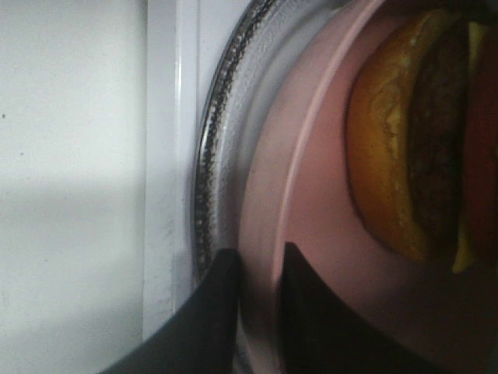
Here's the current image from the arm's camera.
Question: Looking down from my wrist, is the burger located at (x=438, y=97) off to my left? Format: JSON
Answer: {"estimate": false}

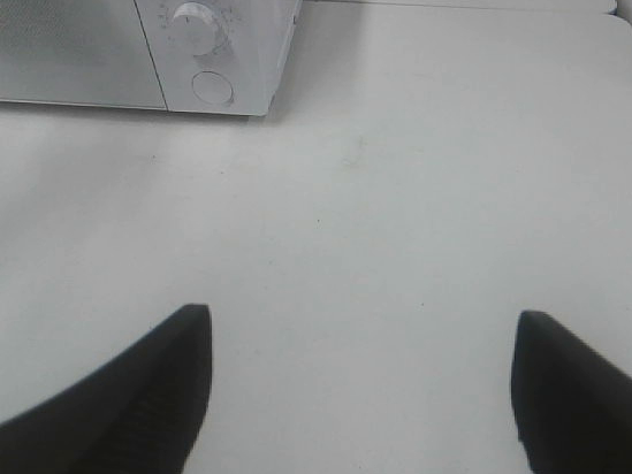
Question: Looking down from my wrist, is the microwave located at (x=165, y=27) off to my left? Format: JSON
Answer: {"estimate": true}

